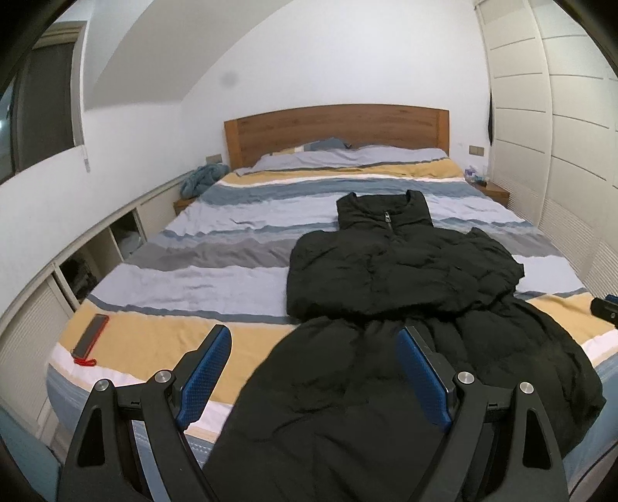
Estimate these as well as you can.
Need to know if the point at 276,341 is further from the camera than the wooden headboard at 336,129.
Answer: nope
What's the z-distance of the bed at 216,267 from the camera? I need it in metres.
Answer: About 0.62 metres.
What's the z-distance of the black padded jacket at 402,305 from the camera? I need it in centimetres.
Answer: The black padded jacket at 402,305 sits about 33 centimetres away.
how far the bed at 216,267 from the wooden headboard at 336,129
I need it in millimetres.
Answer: 1517 millimetres
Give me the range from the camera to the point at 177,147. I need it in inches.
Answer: About 67 inches.
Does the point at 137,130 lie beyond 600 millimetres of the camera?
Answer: yep
